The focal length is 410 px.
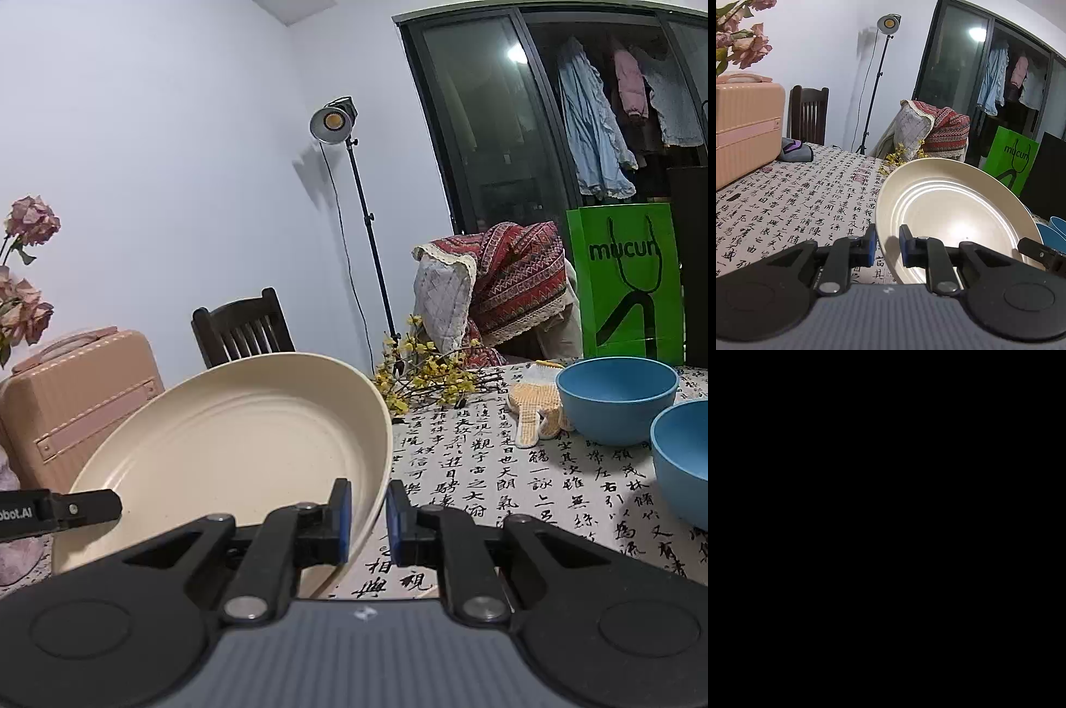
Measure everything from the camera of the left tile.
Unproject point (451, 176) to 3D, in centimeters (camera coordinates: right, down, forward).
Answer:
(49.7, -93.7, 193.0)

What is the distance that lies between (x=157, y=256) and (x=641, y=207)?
1.081 meters

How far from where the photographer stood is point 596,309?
1.844ft

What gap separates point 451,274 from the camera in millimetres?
1115

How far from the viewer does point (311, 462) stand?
18.0 cm

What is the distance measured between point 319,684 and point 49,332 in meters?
0.880

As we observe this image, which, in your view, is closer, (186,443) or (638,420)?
(186,443)

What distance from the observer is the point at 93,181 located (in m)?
0.777

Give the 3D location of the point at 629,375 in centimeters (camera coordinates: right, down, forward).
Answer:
(35.2, 1.9, 43.2)

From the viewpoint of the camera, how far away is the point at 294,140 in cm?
177.5

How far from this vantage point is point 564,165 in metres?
1.743

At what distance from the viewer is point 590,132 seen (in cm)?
205.3

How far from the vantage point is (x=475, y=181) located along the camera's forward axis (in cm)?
195.4

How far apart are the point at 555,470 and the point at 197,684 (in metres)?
0.423

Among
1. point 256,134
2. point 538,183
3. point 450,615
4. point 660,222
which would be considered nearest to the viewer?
point 450,615

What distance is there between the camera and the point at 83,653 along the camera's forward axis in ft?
0.111

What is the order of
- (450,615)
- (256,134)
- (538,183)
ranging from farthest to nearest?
1. (538,183)
2. (256,134)
3. (450,615)

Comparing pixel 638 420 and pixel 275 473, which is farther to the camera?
pixel 638 420

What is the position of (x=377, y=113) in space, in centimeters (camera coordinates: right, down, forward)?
(10.9, -126.2, 184.7)

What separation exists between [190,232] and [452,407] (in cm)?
91.5

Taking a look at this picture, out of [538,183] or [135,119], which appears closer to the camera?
[135,119]

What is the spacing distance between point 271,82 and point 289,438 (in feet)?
6.567

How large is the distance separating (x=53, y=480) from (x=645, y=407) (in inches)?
30.03
